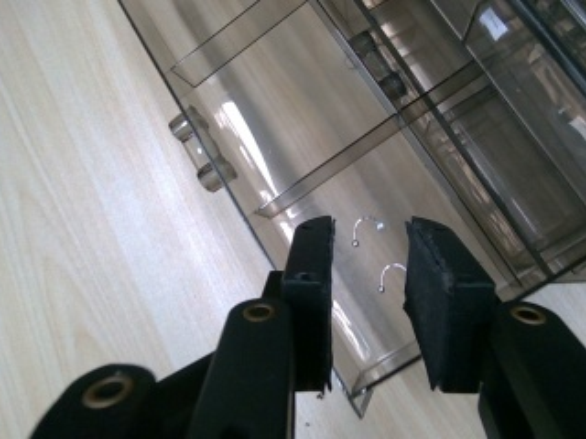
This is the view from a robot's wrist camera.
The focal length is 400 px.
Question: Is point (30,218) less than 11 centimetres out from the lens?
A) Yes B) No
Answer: B)

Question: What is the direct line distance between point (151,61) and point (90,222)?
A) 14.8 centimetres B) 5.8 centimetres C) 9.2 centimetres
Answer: C)

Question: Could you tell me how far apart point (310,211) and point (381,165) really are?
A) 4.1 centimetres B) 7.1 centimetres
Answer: A)

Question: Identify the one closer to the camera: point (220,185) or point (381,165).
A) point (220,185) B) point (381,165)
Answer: A)

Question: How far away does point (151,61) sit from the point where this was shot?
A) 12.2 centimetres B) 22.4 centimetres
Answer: B)

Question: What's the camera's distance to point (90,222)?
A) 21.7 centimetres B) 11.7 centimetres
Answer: A)

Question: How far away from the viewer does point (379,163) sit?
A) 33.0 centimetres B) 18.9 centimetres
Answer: B)

